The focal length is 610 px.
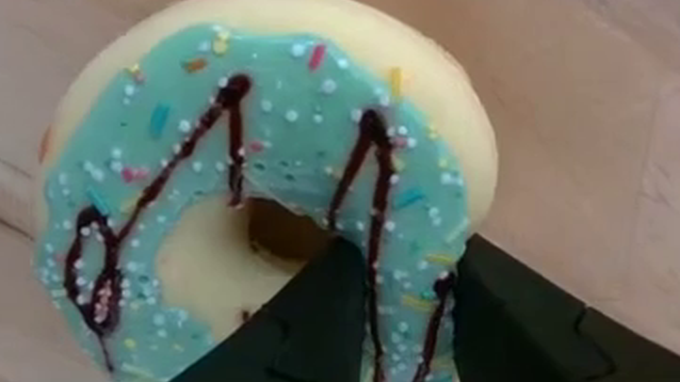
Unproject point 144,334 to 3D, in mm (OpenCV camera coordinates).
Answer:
(-31, 23, 101)

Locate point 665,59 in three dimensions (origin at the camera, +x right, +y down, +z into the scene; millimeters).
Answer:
(60, -24, 110)

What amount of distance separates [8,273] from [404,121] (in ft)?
0.319

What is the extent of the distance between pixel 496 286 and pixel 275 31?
4.6 centimetres

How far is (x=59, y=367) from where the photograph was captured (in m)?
0.143

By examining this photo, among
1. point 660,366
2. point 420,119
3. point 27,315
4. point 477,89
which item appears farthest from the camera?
point 27,315

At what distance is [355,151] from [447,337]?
0.113ft

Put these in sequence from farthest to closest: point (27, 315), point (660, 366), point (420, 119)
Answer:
point (27, 315) > point (420, 119) > point (660, 366)

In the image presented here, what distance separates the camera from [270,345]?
6.6 centimetres

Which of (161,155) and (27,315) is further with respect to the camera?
(27,315)

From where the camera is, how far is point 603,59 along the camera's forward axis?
0.111 meters

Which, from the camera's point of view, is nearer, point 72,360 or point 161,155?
point 161,155

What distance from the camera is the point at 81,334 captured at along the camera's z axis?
0.101 meters

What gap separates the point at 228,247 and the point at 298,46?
35mm

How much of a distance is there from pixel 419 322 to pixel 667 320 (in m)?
0.069

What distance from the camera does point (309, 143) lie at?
3.44 inches

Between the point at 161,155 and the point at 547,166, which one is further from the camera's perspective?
the point at 547,166

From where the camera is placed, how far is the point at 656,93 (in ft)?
0.369

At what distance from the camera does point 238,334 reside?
0.069 m

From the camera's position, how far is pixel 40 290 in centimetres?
13.4

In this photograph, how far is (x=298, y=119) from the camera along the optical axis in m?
0.086

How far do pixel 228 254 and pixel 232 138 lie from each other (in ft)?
0.070

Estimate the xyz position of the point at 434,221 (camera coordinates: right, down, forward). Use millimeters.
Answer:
(14, 4, 90)
